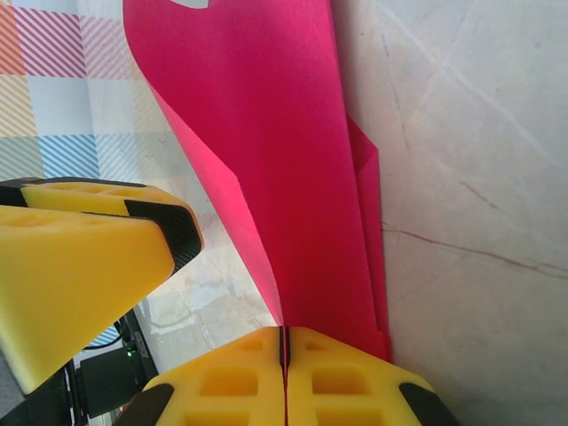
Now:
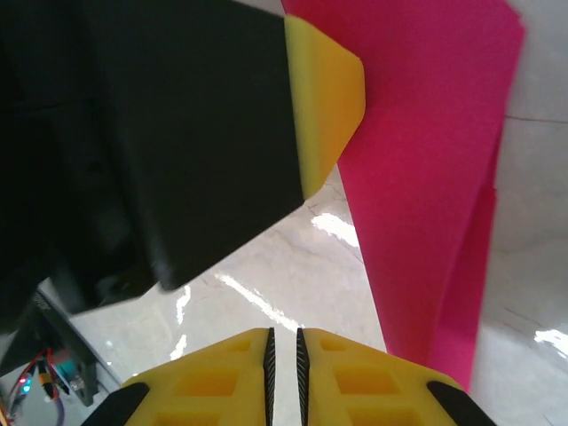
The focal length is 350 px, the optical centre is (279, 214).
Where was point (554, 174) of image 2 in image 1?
[472, 315]
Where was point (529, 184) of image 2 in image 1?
[449, 322]
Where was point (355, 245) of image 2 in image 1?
hidden
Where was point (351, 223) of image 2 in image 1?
hidden
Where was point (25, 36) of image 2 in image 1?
out of view
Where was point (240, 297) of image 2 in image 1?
hidden
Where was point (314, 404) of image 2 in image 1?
on the gripper
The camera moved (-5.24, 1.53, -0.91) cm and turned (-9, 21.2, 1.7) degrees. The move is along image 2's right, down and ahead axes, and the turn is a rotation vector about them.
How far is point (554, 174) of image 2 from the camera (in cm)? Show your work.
Same point in image 1: (472, 315)
Lens distortion: small
With the camera's turn undone = (472, 315) rotated by (9, -21.2, -1.7) degrees = (325, 246)
Parallax in x = 325 - 554 = -229 px
Pixels from centre = 325 - 279 = 46 px
Depth = (focal length · move right - pixels from centre · move ahead) / parallax = (350 · (-5.24) - 46 · (-0.91)) / (-229) = (-1834 - (-41.86)) / (-229) = -1792.14 / (-229) = 7.8 cm
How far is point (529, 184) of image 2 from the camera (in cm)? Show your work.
Same point in image 1: (449, 322)
Lens distortion: small
With the camera's turn undone = (449, 322) rotated by (9, -21.2, -1.7) degrees = (307, 254)
Parallax in x = 307 - 529 = -222 px
Pixels from centre = 307 - 279 = 28 px
Depth = (focal length · move right - pixels from centre · move ahead) / parallax = (350 · (-5.24) - 28 · (-0.91)) / (-222) = (-1834 - (-25.48)) / (-222) = -1808.52 / (-222) = 8.1 cm
